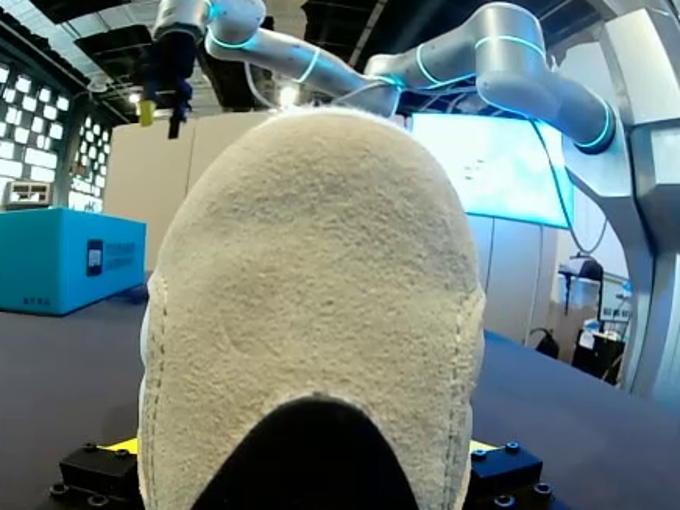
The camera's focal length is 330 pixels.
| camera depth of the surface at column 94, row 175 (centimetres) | 502.5 |
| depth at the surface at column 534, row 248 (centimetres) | 239.3 |
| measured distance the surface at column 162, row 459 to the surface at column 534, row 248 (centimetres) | 286.3 |
